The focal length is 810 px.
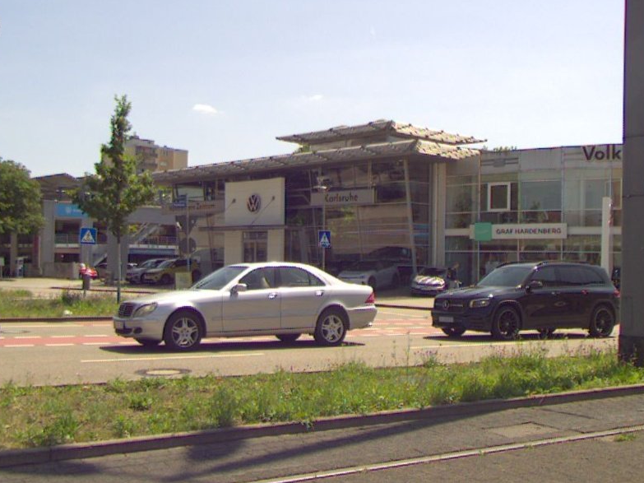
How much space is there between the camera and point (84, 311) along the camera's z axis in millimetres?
21649

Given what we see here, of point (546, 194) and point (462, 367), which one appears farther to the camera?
point (546, 194)

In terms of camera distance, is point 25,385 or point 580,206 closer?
point 25,385

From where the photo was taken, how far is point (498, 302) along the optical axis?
17.1 metres

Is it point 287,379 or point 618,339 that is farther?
point 618,339

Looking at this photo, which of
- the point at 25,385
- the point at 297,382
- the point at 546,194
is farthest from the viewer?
the point at 546,194

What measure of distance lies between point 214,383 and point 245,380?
1.99 ft

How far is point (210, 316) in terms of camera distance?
1374 centimetres

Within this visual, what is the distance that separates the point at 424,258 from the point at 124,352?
34.4m

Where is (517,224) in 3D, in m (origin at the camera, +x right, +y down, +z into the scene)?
(9.86, -0.84, 41.85)

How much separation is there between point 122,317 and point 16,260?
6723 centimetres

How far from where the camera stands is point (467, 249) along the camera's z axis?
147 ft

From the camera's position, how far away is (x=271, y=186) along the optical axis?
48.9 m

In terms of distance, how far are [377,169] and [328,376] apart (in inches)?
1785

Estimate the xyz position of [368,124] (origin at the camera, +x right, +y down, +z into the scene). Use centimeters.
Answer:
(298, -745, 5416)

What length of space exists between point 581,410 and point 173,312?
7308mm

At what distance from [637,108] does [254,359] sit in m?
6.15

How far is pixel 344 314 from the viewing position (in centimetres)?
1532

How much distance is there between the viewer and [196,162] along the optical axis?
51474 millimetres

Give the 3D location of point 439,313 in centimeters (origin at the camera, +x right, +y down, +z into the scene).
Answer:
(251, 149, 1771)

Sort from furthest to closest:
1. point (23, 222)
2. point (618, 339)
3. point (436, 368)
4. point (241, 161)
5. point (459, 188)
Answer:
1. point (23, 222)
2. point (241, 161)
3. point (459, 188)
4. point (618, 339)
5. point (436, 368)

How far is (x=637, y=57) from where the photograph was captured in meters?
11.0

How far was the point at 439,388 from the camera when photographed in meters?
8.12
